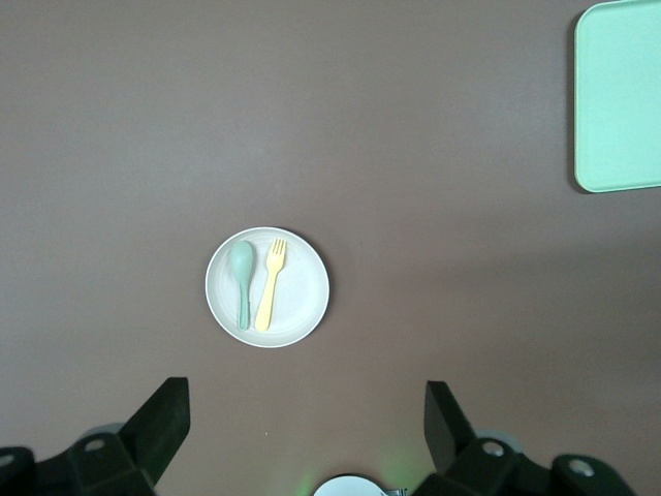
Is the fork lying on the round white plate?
Yes, it is.

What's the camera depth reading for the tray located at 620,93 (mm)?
582 millimetres

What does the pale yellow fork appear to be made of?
Plastic

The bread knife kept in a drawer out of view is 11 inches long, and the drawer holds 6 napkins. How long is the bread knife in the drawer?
The bread knife is 11 inches long.

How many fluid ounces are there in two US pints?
There are 32 US fluid ounces in two US pints.

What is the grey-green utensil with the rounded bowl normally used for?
It is a spoon, normally used for scooping up and eating food.

